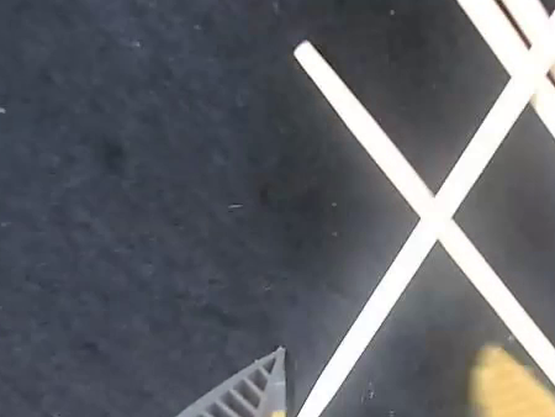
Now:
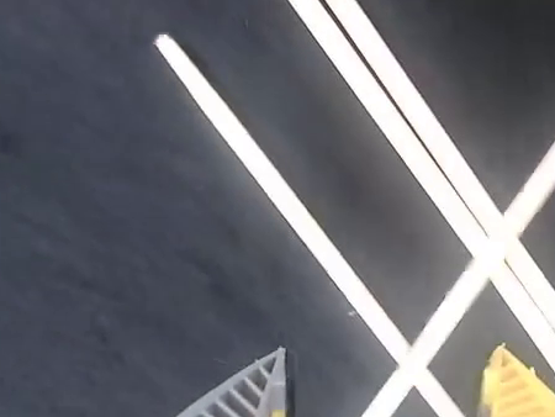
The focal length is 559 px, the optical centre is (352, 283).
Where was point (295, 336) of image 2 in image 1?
[448, 370]
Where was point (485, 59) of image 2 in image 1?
out of view
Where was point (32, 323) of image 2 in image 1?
[147, 364]
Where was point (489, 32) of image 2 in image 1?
out of view
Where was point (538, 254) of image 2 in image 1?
out of view
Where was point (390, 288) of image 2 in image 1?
out of view
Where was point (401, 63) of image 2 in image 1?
out of view
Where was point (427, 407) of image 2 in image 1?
out of view
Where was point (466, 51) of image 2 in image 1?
out of view
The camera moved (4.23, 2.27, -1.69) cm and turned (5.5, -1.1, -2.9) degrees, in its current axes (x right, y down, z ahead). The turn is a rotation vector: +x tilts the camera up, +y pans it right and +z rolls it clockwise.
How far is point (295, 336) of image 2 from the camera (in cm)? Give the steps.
Match in image 1: (448, 370)
Lens distortion: small
With the camera's turn undone = (448, 370) rotated by (-5.5, 1.1, 2.9) degrees = (455, 432)
Parallax in x = 455 - 295 = 160 px
Pixels from centre = 455 - 352 = 103 px
Depth = (focal length · move right - pixels from centre · move ahead) / parallax = (559 · 4.23 - 103 · (-1.69)) / 160 = (2364.57 - (-174.07)) / 160 = 2538.64 / 160 = 15.9 cm
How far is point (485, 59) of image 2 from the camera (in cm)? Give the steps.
Match in image 1: out of view, so can't triangulate
Depth by eye ≈ 14.0 cm
